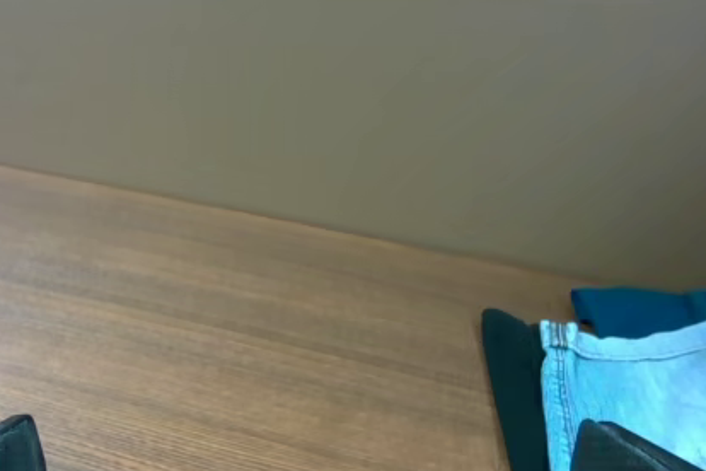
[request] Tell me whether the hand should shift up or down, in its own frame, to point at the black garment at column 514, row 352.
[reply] down
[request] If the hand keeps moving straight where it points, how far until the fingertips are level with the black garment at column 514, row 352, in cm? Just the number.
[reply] 29.8
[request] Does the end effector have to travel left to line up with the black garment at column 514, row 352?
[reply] No.
